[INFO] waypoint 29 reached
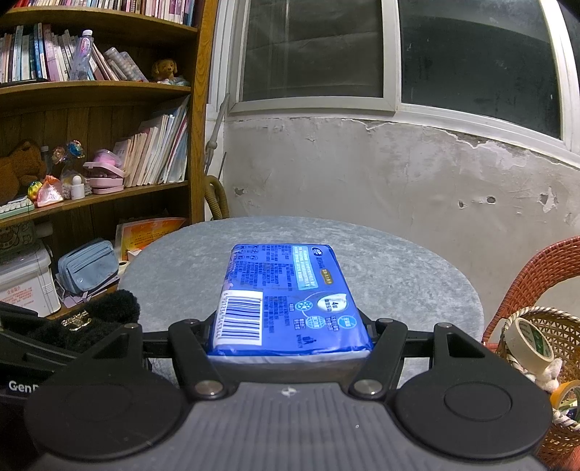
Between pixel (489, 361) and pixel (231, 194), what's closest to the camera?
Pixel (489, 361)
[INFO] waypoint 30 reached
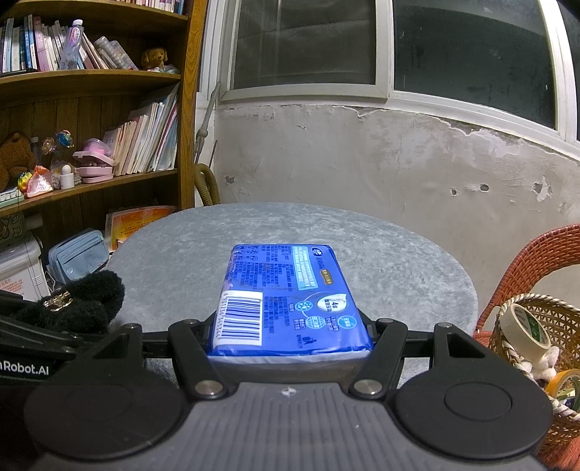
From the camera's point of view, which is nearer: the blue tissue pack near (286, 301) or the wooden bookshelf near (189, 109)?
The blue tissue pack
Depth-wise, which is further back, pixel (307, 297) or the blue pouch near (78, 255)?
The blue pouch near (78, 255)
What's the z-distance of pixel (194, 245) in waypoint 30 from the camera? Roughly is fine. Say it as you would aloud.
Seventeen inches
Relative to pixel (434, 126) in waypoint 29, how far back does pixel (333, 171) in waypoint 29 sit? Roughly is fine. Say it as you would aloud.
Ten inches
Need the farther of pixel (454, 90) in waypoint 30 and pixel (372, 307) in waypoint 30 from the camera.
Pixel (454, 90) in waypoint 30
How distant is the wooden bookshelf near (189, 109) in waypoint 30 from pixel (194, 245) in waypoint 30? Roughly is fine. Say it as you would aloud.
Twenty-four inches
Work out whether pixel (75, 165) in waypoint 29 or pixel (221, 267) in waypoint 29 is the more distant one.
Pixel (75, 165) in waypoint 29
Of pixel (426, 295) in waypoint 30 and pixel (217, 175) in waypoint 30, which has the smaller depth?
Pixel (426, 295) in waypoint 30
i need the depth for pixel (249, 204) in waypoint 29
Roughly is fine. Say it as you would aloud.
Fifty-two inches
